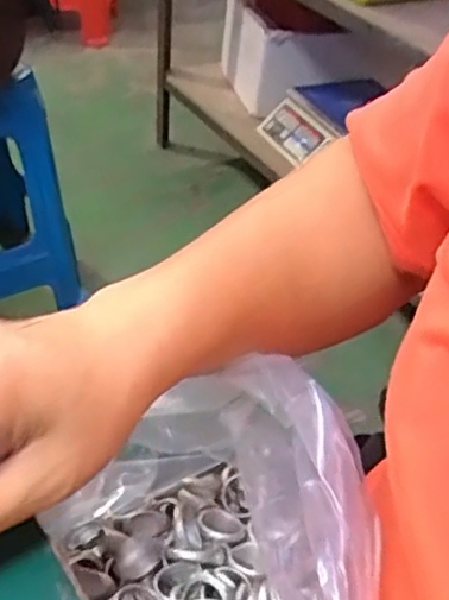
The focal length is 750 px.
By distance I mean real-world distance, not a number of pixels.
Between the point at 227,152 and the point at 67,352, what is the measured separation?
179.0cm

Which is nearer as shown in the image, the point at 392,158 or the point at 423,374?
the point at 423,374

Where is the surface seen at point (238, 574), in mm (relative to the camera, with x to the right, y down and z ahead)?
(6, 119, 325)

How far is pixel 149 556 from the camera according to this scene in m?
0.338

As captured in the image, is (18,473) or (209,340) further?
(209,340)

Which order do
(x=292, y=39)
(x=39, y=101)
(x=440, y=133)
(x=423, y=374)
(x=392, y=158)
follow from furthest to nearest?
(x=292, y=39)
(x=39, y=101)
(x=392, y=158)
(x=440, y=133)
(x=423, y=374)

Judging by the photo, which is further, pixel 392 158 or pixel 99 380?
pixel 392 158

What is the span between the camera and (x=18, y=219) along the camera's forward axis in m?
1.784

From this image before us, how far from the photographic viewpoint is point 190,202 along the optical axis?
1741 millimetres

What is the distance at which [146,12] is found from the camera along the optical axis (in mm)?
2450

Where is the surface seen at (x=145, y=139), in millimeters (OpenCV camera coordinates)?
(-200, -405, 1884)

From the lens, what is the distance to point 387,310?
384 millimetres

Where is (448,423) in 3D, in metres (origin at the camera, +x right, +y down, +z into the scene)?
(0.069, 0.038, 0.232)

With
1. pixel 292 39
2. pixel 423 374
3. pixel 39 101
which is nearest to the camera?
pixel 423 374

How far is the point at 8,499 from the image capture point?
24.7cm

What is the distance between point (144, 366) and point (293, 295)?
8.7 centimetres

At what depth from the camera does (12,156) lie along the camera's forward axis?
4.708ft

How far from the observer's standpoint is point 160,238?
5.525 ft

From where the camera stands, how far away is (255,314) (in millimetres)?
319

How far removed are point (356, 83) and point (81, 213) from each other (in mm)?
717

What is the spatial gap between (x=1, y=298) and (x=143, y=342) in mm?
1051

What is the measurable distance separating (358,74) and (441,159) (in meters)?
1.379

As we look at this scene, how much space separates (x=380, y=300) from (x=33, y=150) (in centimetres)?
93.2
